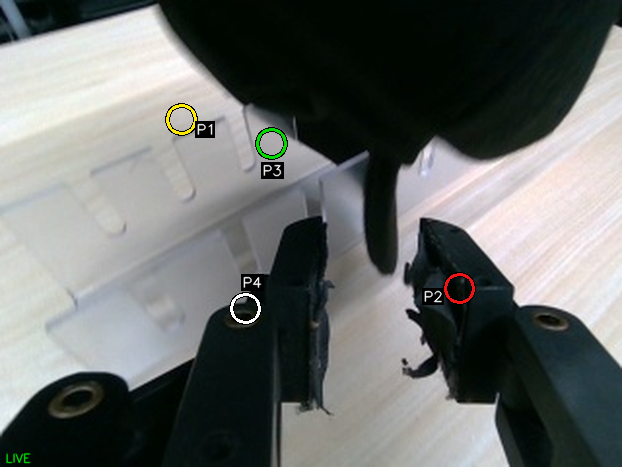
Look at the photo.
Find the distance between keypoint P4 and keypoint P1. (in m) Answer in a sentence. They're about 0.292 meters apart.
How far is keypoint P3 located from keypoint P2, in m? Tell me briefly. Roughly 0.181 meters in a straight line.
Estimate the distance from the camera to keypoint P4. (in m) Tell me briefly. About 0.075 meters from the camera.
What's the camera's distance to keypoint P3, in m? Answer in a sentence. Its depth is about 0.241 meters.
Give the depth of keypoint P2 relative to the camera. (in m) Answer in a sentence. It's about 0.079 meters away.
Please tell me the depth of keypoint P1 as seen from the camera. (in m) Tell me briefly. Somewhere near 0.334 meters.
